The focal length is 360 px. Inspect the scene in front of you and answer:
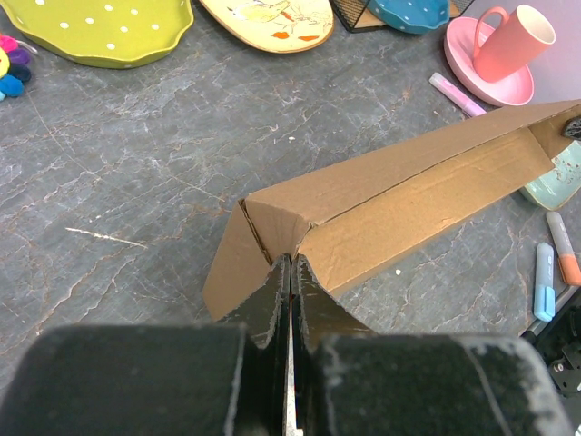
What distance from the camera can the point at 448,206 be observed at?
0.764 ft

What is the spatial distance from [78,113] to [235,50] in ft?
0.68

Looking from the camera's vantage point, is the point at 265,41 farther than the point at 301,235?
Yes

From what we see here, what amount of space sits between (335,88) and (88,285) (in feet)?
1.26

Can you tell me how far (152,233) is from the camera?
1.082 feet

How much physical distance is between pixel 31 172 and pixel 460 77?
615mm

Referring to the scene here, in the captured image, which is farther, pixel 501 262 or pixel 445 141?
pixel 501 262

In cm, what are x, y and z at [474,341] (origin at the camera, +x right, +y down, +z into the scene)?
(1.7, 1.2, 3.3)

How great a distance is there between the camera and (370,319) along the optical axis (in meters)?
0.38

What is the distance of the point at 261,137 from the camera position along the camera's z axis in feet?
1.37

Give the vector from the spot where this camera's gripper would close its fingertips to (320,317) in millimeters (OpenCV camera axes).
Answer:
(7, 4, -66)

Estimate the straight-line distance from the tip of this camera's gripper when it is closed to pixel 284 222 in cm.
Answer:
1.8

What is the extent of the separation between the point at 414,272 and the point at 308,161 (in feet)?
0.60

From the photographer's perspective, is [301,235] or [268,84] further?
[268,84]

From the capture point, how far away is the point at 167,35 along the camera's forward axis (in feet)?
1.34

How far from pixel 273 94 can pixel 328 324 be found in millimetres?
412

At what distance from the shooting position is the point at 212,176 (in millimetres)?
374

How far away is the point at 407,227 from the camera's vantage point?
214 mm

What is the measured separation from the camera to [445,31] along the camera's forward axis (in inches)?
25.93

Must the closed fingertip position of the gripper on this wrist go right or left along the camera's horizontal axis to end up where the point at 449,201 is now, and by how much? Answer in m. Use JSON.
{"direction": "right", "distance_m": 0.104}

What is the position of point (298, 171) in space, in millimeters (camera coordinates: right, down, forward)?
(3, -56, 417)

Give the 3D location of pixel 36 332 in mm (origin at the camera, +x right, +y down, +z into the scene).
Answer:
(-199, 87, 270)

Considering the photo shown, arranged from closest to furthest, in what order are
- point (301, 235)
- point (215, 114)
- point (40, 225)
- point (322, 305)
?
point (322, 305), point (301, 235), point (40, 225), point (215, 114)

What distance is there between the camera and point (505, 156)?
0.27m

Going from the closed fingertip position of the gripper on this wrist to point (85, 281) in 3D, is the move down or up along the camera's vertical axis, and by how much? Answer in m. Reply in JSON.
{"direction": "down", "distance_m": 0.033}

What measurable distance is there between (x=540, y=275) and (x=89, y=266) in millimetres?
554

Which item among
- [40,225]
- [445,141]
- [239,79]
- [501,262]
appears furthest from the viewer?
[501,262]
